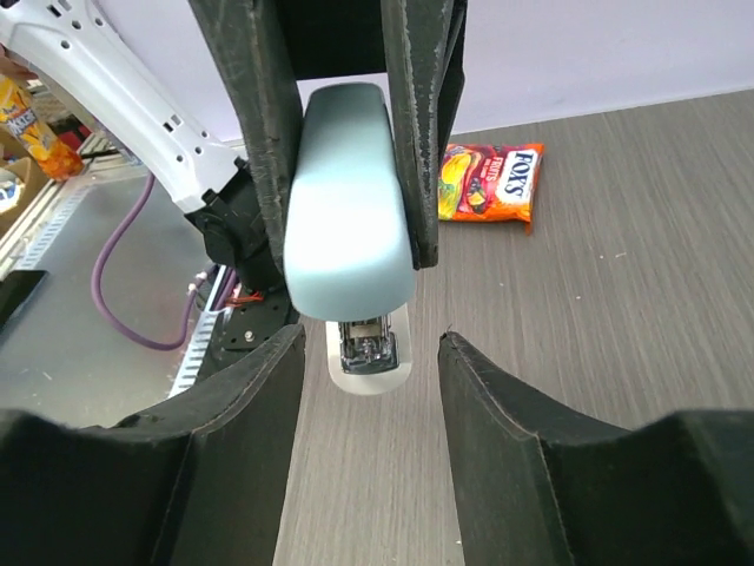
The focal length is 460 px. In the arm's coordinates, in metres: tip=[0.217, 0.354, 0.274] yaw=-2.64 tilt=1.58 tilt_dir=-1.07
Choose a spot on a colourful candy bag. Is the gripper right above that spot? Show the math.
Colourful candy bag: pixel (488, 182)
Spot straight below the gripper: (370, 338)
Error right in the image ≈ 0.079 m
Error up in the image ≈ 0.339 m
Image right, in the arm's axes = (cos(yaw), sin(yaw)) = (cos(-2.64), sin(-2.64)) = (-0.877, -0.481)
Image up, in the arm's axes = (-sin(yaw), cos(yaw)) = (0.481, -0.877)
Move = error right × image right + error up × image up = 0.079 × (-0.877, -0.481) + 0.339 × (0.481, -0.877) = (0.094, -0.335) m
Target = tip + move = (0.217, 0.354) + (0.094, -0.335) = (0.311, 0.019) m
Distance to move = √(0.094² + (-0.335)²) = 0.348 m
Lined up (within 0.02 m)? 0.348 ≥ 0.02, so no
